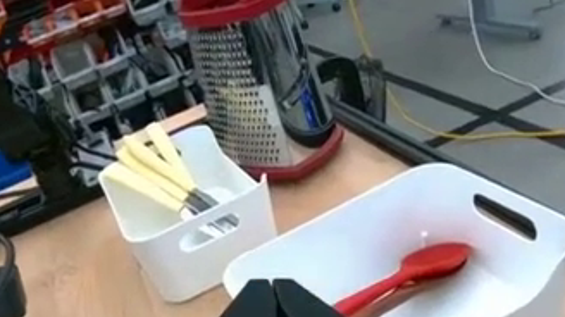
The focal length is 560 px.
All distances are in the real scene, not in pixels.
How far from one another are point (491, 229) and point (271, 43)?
30.1cm

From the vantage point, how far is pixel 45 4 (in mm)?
2257

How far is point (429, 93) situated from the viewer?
9.797 ft

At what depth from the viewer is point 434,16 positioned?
4.002 m

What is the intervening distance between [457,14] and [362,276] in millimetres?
3682

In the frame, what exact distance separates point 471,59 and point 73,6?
208.9 centimetres

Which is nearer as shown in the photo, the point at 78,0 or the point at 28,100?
the point at 28,100

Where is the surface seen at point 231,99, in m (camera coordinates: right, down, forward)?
(-0.059, -0.066, 0.639)

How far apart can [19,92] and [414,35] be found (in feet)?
11.212

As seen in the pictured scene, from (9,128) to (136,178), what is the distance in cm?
19.0

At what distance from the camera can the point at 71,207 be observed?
747 mm

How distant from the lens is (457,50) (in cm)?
337.2

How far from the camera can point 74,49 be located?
7.630 ft

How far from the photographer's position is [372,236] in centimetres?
45.1

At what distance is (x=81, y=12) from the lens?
2364mm

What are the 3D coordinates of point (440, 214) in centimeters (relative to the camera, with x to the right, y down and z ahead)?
(12.3, 4.5, 45.9)

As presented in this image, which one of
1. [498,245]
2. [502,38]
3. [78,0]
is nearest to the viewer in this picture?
[498,245]

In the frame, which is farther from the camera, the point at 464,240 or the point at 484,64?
the point at 484,64

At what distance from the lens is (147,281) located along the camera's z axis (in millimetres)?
555

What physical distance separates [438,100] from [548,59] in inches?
22.15

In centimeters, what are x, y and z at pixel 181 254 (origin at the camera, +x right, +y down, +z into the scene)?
(-8.8, 8.3, 47.7)

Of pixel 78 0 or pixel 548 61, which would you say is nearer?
pixel 78 0

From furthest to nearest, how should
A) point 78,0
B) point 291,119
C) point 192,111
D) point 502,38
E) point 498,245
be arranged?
point 502,38 > point 78,0 > point 192,111 > point 291,119 > point 498,245
